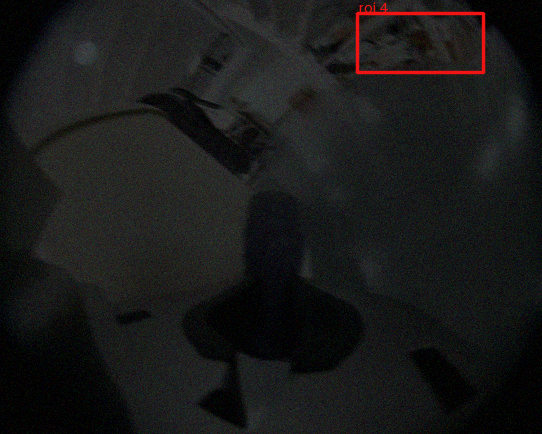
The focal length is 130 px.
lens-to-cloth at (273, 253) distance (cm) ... 10.6
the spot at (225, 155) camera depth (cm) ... 110.5
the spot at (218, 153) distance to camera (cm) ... 107.9
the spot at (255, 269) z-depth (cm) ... 10.5
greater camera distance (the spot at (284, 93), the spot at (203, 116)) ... spot at (284, 93)
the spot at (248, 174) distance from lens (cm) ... 131.8
